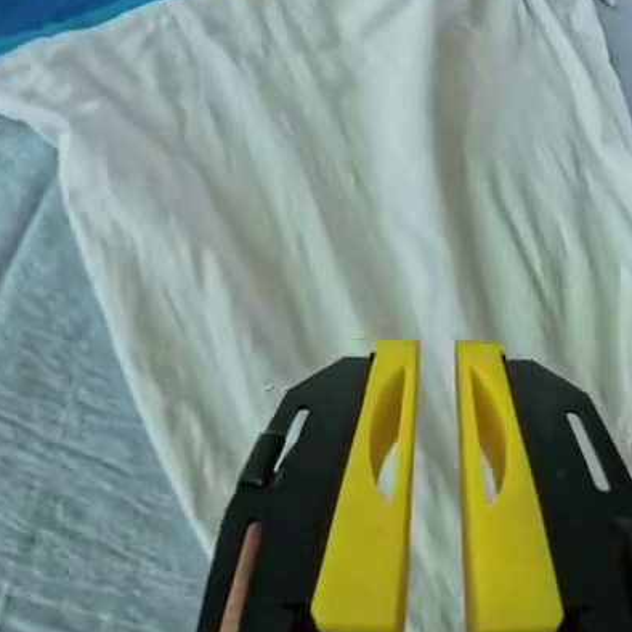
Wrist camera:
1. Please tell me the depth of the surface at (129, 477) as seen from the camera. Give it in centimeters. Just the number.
19.7
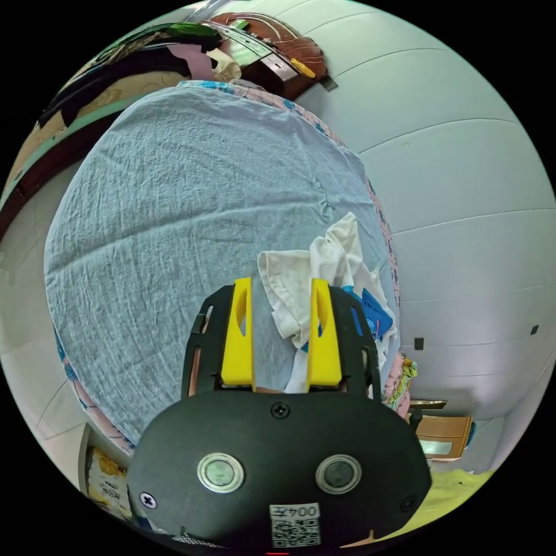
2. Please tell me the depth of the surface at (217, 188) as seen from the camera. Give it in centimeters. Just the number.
21.2
